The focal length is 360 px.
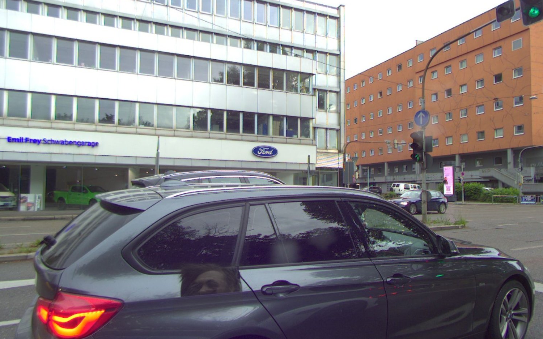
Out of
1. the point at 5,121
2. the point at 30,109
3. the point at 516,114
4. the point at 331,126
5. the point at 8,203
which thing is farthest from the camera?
the point at 516,114

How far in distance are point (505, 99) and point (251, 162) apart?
45547 millimetres

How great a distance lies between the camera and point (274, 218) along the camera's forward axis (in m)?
3.25

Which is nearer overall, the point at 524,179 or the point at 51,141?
the point at 51,141

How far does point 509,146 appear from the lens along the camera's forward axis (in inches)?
2105

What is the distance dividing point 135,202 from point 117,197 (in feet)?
0.47

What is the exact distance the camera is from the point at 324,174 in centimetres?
4112

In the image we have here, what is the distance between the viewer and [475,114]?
190 feet

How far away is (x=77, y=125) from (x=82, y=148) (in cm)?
144

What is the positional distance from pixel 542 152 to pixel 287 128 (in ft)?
143

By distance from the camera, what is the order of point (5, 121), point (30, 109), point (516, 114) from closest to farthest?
point (5, 121) → point (30, 109) → point (516, 114)

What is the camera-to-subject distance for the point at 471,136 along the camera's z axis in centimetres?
5833

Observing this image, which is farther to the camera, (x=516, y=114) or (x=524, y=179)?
(x=516, y=114)

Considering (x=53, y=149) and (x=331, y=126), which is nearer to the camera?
(x=53, y=149)

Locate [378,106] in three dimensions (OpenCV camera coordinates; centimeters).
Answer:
(2300, -1295, 7799)

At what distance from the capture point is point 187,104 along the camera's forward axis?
82.7 feet

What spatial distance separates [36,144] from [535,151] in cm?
6086

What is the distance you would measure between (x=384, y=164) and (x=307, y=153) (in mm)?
55241

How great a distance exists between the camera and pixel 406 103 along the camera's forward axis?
7129 cm

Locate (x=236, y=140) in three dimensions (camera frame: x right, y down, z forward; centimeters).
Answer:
(-260, -209, 2639)

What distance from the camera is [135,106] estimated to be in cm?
2374

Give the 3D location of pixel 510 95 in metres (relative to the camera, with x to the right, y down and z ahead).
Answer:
(34.42, -10.27, 53.31)

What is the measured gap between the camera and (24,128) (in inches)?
818
